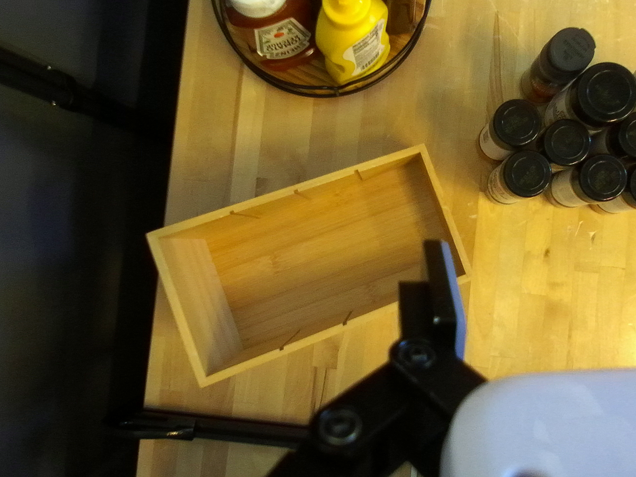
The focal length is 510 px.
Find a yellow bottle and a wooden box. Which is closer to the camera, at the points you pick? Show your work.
Yellow bottle: at (353, 42), depth ≈ 45.2 cm
Wooden box: at (282, 266), depth ≈ 57.2 cm
Depths: 45.2 < 57.2
Closer: yellow bottle
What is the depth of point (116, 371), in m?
0.759
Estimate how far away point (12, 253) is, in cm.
56.1
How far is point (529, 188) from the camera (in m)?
0.459
